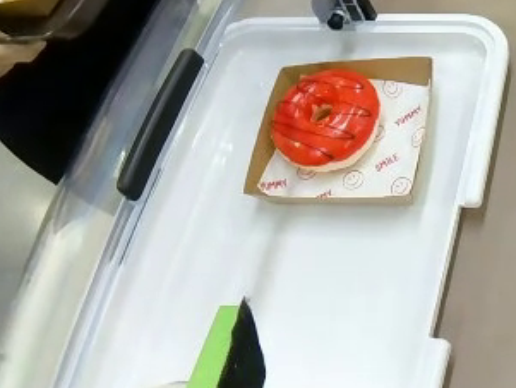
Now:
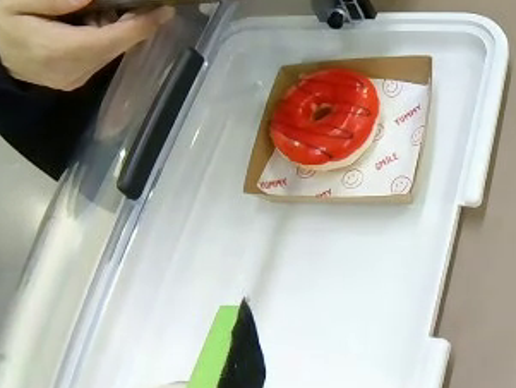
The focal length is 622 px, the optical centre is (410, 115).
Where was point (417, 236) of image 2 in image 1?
[417, 236]
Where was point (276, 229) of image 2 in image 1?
[277, 229]
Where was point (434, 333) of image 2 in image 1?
[434, 334]
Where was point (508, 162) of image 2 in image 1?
[508, 163]
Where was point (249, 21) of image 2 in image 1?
[250, 22]
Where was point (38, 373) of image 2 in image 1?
[39, 373]
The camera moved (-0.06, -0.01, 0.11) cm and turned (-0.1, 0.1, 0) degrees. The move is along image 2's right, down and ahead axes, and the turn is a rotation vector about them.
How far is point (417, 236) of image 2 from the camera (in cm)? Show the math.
In image 1: (417, 236)
Lens distortion: small
Corrected for the turn = (417, 236) rotated by (0.1, -0.1, 0) degrees = (416, 235)
Shift in x = 416 - 417 = -1 px, too small to triangulate
Depth by eye ≈ 45.3 cm
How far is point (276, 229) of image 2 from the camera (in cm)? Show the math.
In image 1: (277, 229)
Lens distortion: small
Corrected for the turn = (277, 229) rotated by (0.1, -0.1, 0) degrees = (276, 228)
Shift in y = 228 - 229 = -1 px, too small to triangulate
Depth by eye ≈ 48.8 cm
